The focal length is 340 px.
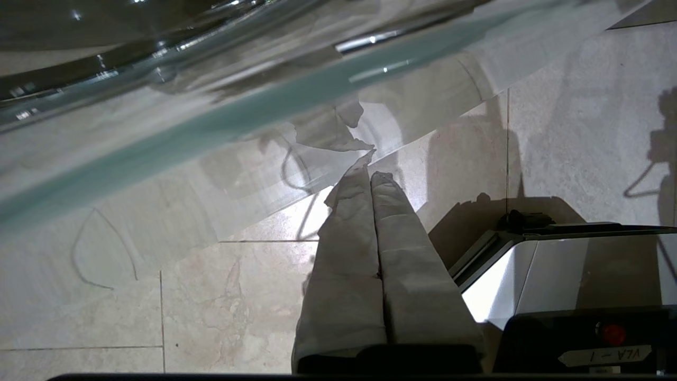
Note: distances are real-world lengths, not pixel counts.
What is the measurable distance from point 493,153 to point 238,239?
1.739 ft

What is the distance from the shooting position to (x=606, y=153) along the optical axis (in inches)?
26.48

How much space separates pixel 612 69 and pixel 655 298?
0.47 m

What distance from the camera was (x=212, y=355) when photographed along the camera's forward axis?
678 millimetres

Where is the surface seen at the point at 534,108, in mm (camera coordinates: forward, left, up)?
(669, -380, 166)

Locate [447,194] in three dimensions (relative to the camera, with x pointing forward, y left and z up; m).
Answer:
(0.672, -0.209, -0.003)

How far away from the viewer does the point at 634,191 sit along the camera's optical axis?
0.68 meters

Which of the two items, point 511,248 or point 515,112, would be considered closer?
point 511,248

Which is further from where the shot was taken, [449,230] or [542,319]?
[449,230]

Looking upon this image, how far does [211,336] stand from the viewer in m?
0.68

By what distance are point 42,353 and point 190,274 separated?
33.4 cm

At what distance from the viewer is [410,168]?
2.196 feet

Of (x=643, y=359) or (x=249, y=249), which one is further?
(x=249, y=249)

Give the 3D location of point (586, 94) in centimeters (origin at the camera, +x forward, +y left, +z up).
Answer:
(66.9, -48.2, 19.4)

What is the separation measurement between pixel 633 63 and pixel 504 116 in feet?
0.90

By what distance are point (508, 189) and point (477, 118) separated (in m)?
0.15

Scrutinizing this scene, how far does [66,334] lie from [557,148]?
1043 mm

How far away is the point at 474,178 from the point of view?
2.202 feet

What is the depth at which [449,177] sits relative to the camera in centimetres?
67.1

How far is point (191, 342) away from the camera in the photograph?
2.220ft

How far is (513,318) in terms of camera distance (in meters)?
0.43
